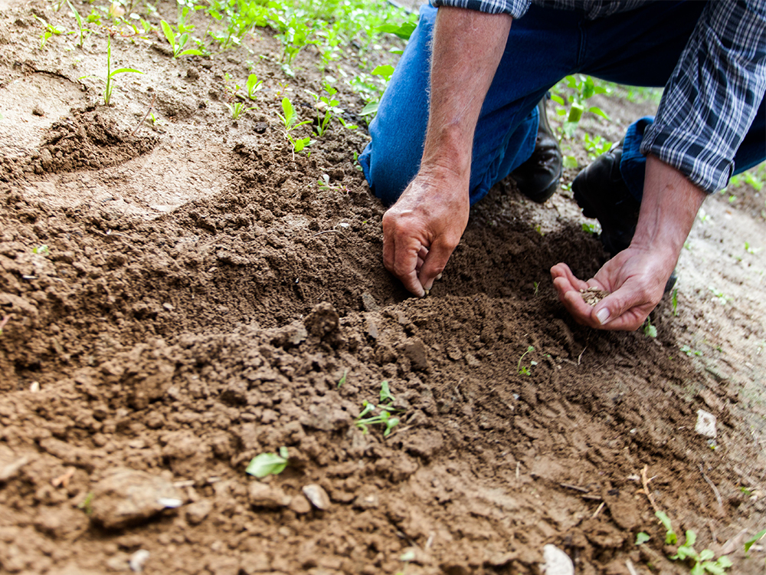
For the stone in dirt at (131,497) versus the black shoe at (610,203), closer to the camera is the stone in dirt.
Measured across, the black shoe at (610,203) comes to 0.090 meters.
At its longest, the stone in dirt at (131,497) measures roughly 0.079 meters.
